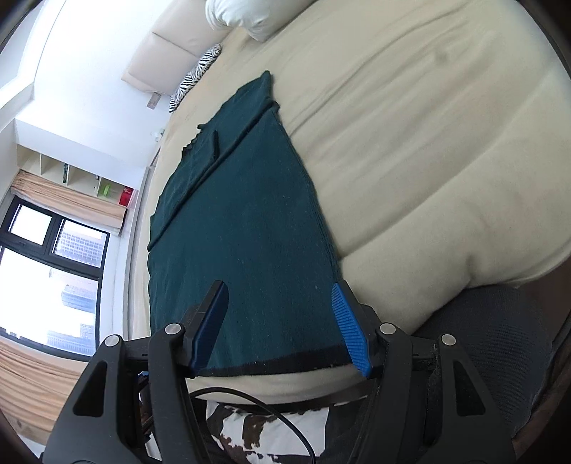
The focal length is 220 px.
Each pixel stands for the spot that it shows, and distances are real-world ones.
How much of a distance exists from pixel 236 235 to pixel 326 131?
0.167 metres

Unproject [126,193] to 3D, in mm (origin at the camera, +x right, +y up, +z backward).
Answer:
(-2031, 473, -2348)

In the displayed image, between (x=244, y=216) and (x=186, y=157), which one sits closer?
(x=244, y=216)

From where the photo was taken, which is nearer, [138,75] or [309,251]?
[309,251]

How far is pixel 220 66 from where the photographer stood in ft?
2.779

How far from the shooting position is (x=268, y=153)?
0.285 metres

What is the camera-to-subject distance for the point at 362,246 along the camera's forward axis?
164mm

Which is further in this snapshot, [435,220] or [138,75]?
[138,75]

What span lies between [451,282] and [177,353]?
149mm

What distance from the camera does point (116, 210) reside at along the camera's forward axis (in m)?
2.336

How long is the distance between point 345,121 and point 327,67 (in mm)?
133

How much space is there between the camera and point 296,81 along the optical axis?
0.303m

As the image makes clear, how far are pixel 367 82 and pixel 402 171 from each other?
12.7 cm

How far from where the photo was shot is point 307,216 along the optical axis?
0.680 ft

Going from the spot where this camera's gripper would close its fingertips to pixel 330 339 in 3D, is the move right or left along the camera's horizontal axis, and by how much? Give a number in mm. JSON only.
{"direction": "right", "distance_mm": 35}

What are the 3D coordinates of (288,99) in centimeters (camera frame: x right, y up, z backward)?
(1.0, 20.1, -30.1)

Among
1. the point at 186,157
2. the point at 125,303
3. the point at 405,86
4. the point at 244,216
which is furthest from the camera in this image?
the point at 125,303

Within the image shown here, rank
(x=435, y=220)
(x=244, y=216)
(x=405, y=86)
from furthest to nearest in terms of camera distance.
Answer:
(x=244, y=216)
(x=405, y=86)
(x=435, y=220)

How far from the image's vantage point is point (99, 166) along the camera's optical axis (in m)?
1.815

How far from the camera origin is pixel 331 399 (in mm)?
239

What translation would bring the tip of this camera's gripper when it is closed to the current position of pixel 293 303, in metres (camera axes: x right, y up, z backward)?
(0.009, -0.027, -0.055)

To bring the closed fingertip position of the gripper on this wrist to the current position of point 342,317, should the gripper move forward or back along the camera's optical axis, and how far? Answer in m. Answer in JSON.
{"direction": "back", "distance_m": 0.031}

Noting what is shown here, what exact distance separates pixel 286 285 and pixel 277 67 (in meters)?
0.435

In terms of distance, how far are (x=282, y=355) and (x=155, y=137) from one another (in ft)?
8.738

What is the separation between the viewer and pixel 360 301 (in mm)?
143

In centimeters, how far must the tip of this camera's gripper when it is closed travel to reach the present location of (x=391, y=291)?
7.1

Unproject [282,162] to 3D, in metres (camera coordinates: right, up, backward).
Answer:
(0.000, 0.081, -0.261)
